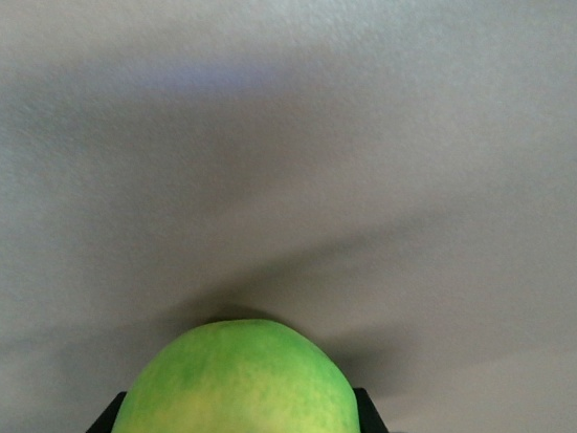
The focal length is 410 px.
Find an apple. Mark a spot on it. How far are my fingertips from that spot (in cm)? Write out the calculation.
Where the fingertips would meet: pixel (242, 401), depth ≈ 16.4 cm
Apple: pixel (240, 413), depth ≈ 9.9 cm
Ahead = object depth − fingertip depth = 9.9 − 16.4 = -6.5 cm
Right of the fingertips ≈ 0.4 cm
Down from the fingertips ≈ -2.1 cm
Straight-line distance = √(ahead² + right² + down²) = √((-6.5)² + 0.4² + (-2.1)²) = 6.8 cm
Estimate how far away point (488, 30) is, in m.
0.108
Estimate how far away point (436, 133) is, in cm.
12.0
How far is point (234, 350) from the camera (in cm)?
11.5
